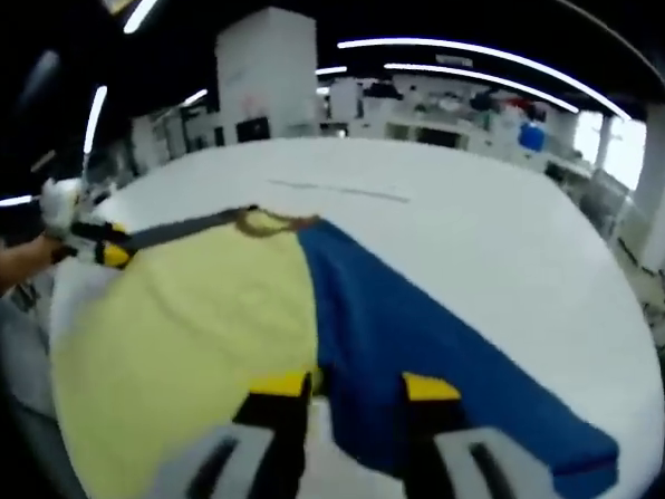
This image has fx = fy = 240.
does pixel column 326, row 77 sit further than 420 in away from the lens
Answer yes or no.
no
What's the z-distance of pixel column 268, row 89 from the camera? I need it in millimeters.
2220 mm
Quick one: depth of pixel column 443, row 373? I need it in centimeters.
12.5 cm
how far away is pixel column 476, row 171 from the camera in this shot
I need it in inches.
20.6 in
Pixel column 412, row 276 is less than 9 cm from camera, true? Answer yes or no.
no
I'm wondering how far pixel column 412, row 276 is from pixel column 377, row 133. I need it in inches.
87.2 in
